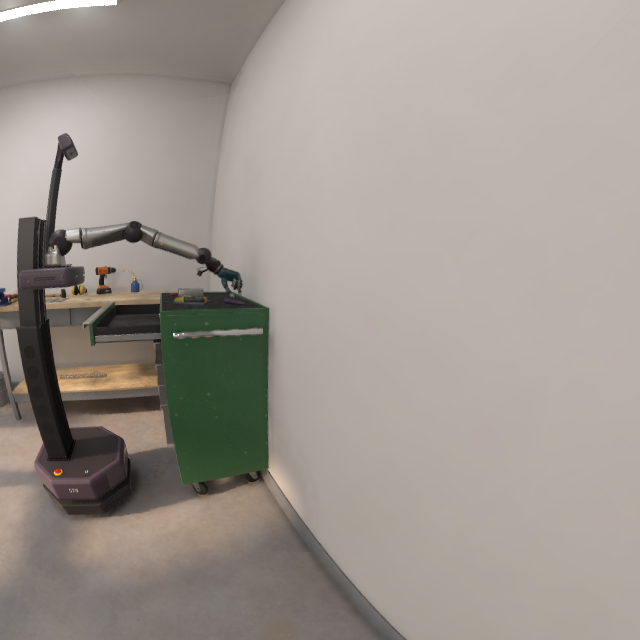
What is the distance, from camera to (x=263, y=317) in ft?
4.07

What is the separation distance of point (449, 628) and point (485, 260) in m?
0.88

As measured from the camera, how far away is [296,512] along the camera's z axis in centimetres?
113.2

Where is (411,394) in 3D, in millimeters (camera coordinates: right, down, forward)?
(189, 154, 580)

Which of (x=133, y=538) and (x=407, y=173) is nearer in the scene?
(x=407, y=173)

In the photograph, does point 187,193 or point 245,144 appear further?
point 187,193

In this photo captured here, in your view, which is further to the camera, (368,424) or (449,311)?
(368,424)

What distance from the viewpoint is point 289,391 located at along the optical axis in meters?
1.11

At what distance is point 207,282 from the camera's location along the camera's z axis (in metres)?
2.58

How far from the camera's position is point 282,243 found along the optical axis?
3.656 feet

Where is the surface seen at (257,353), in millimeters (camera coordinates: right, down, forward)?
(-270, 145, 1256)

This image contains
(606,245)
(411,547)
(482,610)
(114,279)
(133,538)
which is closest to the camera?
(606,245)

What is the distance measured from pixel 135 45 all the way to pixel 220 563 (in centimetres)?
341.0

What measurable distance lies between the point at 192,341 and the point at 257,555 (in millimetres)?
949

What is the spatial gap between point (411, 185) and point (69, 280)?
4.046 ft

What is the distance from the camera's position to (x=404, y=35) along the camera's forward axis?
1.555 ft

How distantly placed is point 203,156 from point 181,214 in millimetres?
589

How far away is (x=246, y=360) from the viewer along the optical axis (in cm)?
123.5

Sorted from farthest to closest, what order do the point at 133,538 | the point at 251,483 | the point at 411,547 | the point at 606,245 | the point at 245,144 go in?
the point at 245,144
the point at 251,483
the point at 133,538
the point at 411,547
the point at 606,245

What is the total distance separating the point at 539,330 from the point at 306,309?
71.5cm

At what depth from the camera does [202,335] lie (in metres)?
1.06

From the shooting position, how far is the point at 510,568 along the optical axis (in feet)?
1.07

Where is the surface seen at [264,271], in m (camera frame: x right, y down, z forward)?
(-0.248, -0.217, 1.296)
